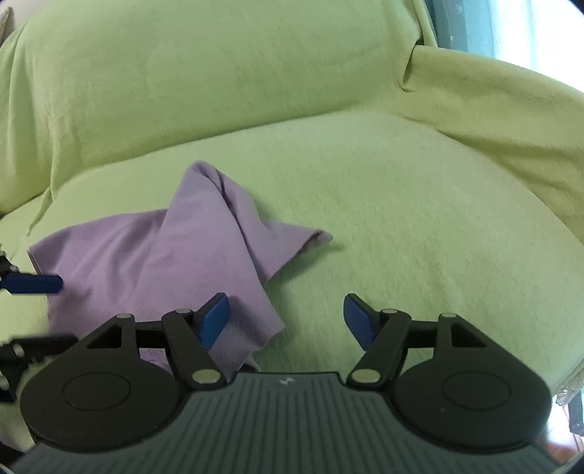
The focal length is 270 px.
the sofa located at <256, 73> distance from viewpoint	47.5 cm
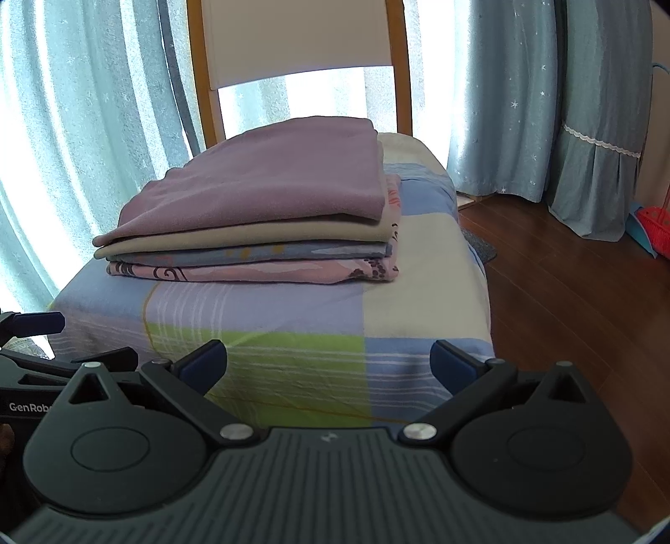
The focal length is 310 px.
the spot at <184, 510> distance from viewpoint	3.6 cm
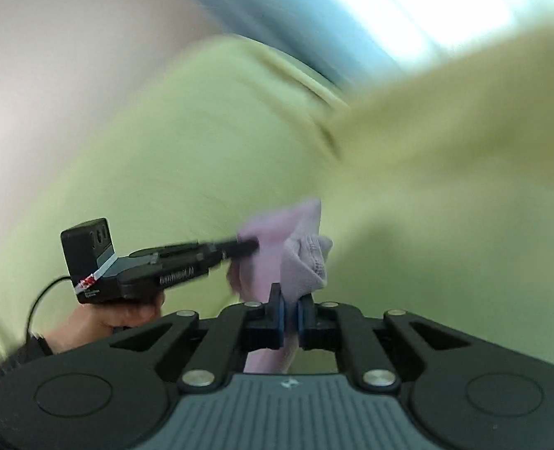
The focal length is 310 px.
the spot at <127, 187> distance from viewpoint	54.7 cm
